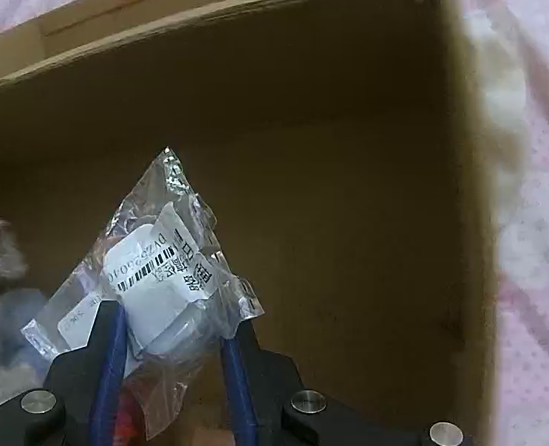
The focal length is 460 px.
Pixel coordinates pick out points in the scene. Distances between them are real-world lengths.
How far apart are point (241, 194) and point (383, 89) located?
3.35 inches

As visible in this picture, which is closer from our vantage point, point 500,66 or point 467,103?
point 467,103

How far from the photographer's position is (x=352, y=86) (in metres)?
0.168

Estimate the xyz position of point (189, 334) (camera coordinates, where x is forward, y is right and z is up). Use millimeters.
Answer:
(112, -21, -28)

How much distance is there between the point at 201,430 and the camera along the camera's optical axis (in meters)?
0.188

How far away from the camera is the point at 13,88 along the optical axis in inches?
5.73

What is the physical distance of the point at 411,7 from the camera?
0.110 m

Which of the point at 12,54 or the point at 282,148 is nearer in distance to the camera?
the point at 282,148

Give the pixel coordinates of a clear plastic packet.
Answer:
(171, 251)

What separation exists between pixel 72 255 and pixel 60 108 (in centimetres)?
10.7

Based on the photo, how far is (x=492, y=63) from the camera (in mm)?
211

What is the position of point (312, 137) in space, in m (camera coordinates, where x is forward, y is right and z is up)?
(0.209, 0.019, 0.039)

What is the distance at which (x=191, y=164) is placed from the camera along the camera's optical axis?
0.227m

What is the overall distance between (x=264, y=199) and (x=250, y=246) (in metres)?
0.023

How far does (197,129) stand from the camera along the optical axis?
212 mm

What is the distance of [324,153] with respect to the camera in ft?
0.679

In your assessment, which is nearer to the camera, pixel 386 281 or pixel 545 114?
pixel 386 281

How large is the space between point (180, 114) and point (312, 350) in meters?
0.120
